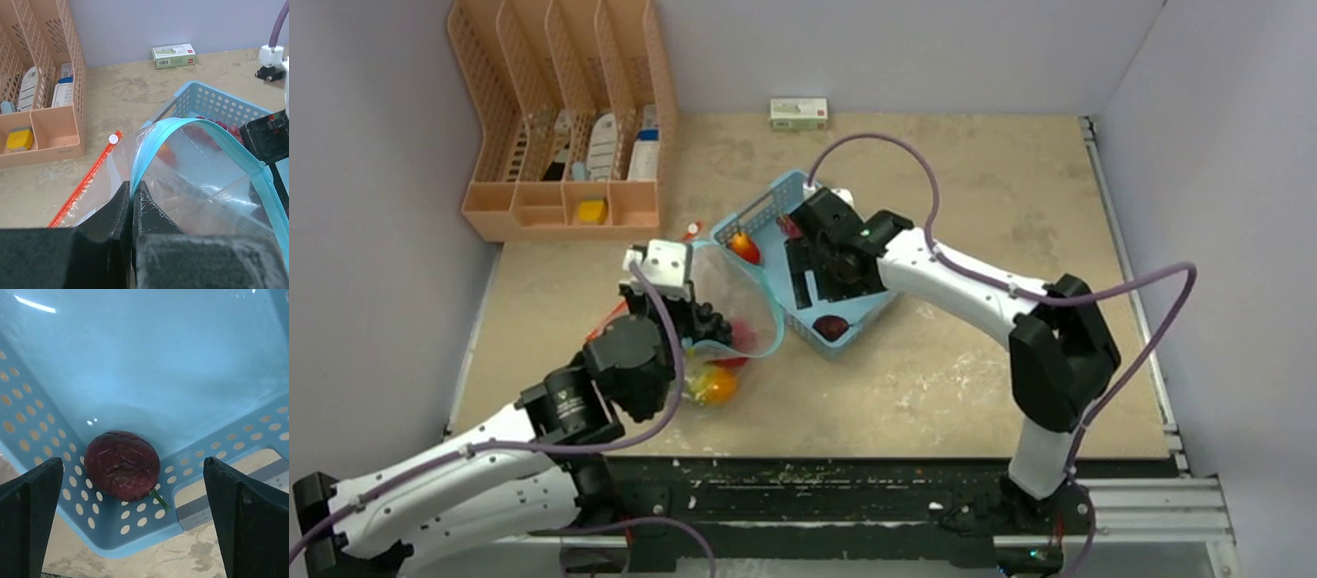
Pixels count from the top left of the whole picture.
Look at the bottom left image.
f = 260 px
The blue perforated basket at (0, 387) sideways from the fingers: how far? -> 8.9 centimeters left
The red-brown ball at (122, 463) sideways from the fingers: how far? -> 0.8 centimeters left
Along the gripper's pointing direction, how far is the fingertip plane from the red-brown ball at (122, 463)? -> 1.7 centimeters
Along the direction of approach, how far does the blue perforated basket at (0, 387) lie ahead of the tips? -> 5.0 centimeters
